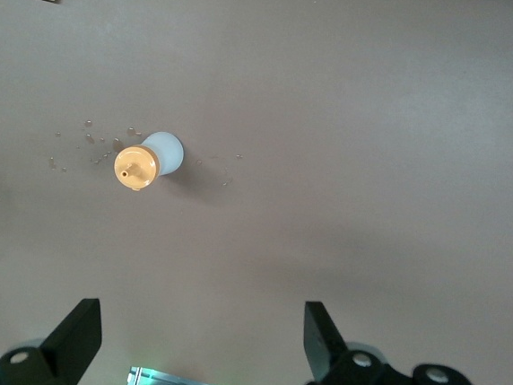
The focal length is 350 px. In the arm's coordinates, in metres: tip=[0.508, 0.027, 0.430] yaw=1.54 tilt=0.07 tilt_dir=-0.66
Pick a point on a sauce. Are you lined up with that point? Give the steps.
Sauce: at (148, 161)
Where the gripper would land: (230, 172)
Error right in the image ≈ -0.096 m
Error up in the image ≈ 0.039 m
Image right, in the arm's axes = (cos(yaw), sin(yaw)) = (cos(1.54), sin(1.54)) = (0.031, 1.000)
Image up, in the arm's axes = (-sin(yaw), cos(yaw)) = (-1.000, 0.031)
Move = error right * image right + error up * image up = -0.096 * (0.031, 1.000) + 0.039 * (-1.000, 0.031) = (-0.042, -0.095) m
Target = tip + move = (0.508, 0.027) + (-0.042, -0.095) = (0.466, -0.068) m
Length of the move = sqrt((-0.042)^2 + (-0.095)^2) = 0.104 m
Lined up (within 0.02 m)? 0.104 >= 0.02, so no
